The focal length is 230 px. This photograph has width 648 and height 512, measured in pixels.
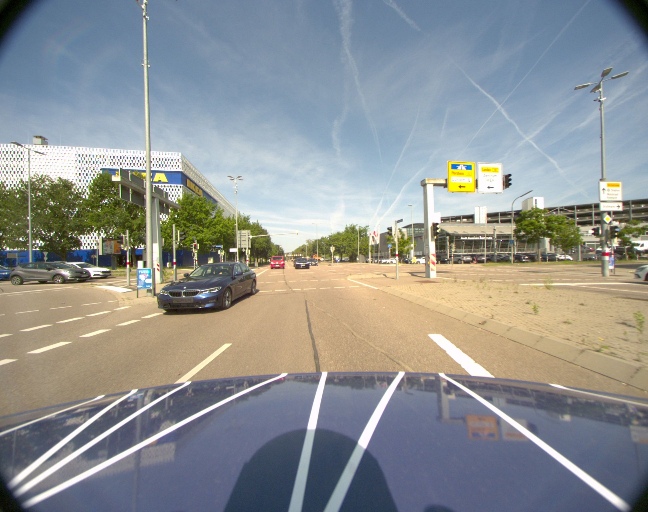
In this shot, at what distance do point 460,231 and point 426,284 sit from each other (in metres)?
50.8

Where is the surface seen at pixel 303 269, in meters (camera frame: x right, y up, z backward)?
(-2.81, -1.42, -28.92)

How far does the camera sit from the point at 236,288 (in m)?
7.64

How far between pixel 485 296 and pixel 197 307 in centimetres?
865

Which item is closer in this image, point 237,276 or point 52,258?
point 237,276

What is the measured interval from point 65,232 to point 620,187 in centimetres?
6871

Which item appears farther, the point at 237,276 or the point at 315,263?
the point at 315,263

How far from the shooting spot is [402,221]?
12.6 meters

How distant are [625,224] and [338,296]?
47.6 meters

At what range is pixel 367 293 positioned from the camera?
969 cm

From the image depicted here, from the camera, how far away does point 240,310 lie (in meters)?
7.32

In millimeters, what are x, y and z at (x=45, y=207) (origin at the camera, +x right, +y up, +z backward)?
(-48633, 8929, -39515)

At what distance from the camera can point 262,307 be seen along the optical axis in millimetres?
7720

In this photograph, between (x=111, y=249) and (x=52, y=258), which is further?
(x=52, y=258)

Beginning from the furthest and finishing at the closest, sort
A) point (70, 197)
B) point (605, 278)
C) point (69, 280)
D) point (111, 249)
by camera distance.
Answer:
point (70, 197) → point (111, 249) → point (69, 280) → point (605, 278)

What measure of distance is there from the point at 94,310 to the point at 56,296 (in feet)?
19.8

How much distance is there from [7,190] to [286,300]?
6878 cm

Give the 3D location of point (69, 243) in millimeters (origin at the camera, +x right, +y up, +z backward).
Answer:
(-45151, 2629, -40126)

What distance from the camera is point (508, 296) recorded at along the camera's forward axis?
7190mm

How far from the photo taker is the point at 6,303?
31.8 feet

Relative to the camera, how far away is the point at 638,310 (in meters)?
4.99

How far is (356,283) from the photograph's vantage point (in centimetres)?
1324

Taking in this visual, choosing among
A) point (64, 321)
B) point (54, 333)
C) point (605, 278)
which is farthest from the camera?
point (605, 278)
